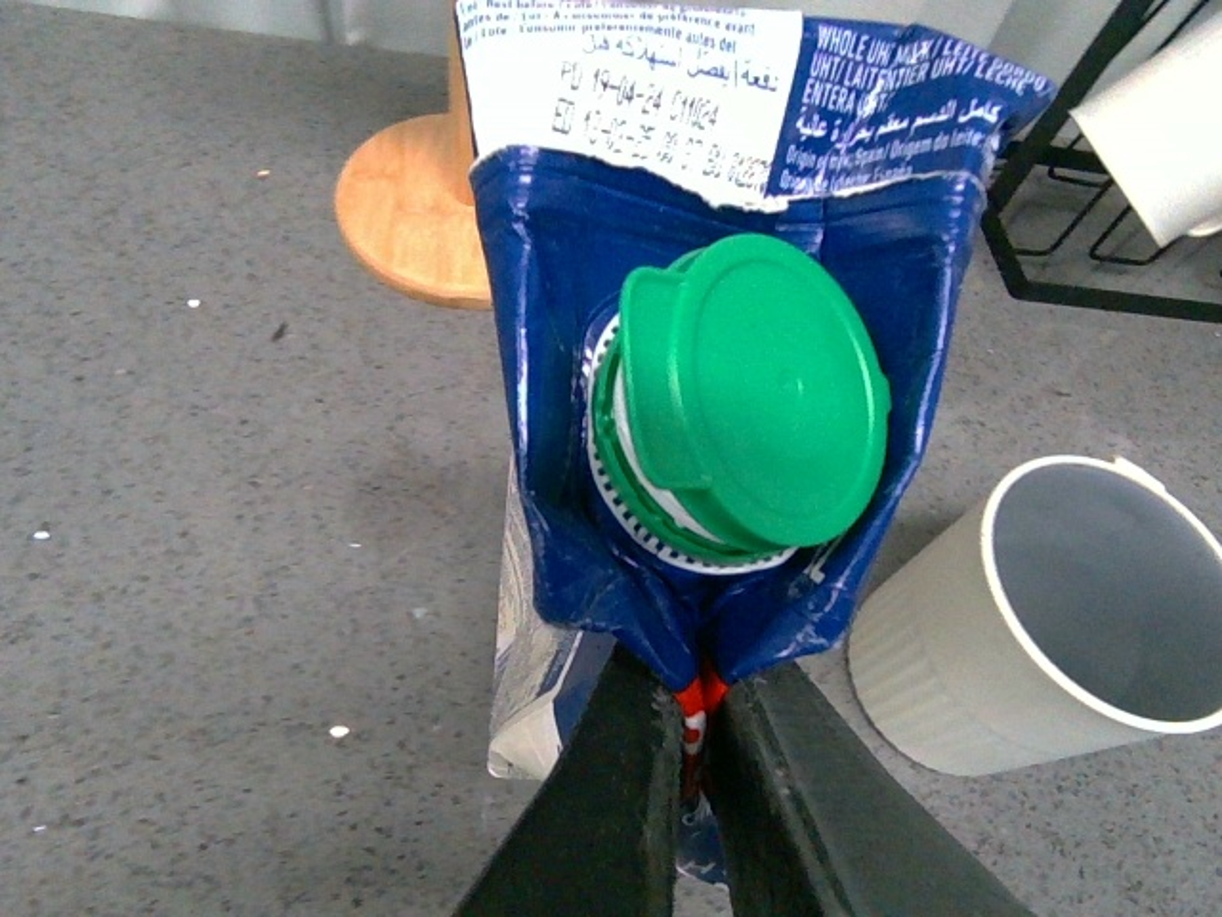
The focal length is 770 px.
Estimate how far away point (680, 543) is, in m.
0.078
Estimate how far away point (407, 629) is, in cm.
26.4
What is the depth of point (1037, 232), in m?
0.447
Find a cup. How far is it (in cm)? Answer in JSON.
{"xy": [1114, 640], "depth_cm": 25.1}
